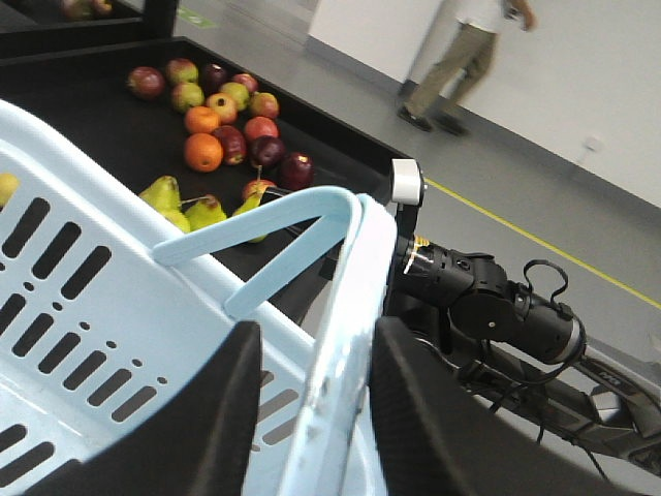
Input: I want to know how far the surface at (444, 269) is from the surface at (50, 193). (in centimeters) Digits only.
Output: 34.8
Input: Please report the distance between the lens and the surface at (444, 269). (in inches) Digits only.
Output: 18.8
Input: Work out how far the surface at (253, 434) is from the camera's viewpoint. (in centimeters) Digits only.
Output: 9.7
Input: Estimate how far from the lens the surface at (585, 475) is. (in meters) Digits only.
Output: 0.062
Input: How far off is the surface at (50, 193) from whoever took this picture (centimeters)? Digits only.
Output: 22.9
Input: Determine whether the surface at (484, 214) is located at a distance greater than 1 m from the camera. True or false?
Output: true
